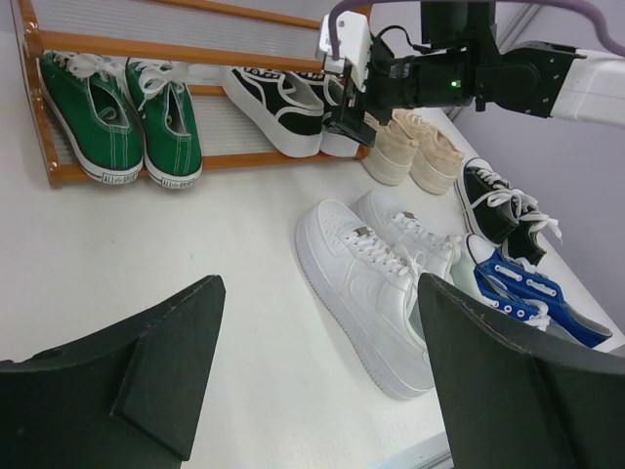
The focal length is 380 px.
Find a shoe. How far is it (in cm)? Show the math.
Location: (365, 285)
Opposite edges: (337, 319), (419, 266)
Apparent size = √((419 − 337)² + (319 − 266)²) = 98 px
Real size ≈ 12.0 cm
Depth = focal length × real size ÷ apparent size = 380 × 12.0 ÷ 98 = 46.5 cm
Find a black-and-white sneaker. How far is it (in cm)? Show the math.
Location: (280, 103)
Opposite edges: (255, 123), (301, 80)
Apparent size = √((301 − 255)² + (123 − 80)²) = 63 px
Real size ≈ 10.0 cm
Depth = focal length × real size ÷ apparent size = 380 × 10.0 ÷ 63 = 60.3 cm
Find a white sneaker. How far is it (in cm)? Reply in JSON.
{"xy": [378, 207], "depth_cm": 56.7}
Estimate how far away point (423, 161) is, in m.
0.73
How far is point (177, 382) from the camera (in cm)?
10.2
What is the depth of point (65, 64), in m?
0.43
